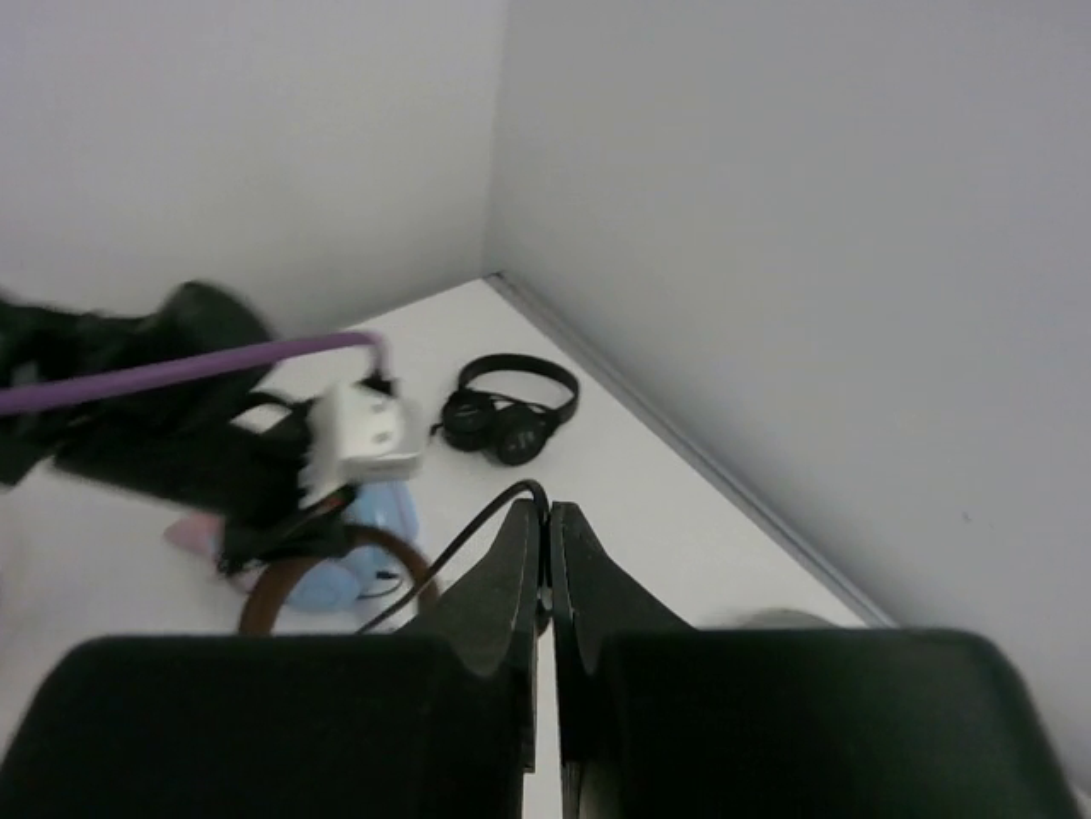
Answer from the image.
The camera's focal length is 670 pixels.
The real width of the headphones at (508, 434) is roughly 12.7 centimetres.
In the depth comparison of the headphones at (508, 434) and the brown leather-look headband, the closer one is the brown leather-look headband.
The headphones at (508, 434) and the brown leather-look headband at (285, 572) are 31.3 centimetres apart.
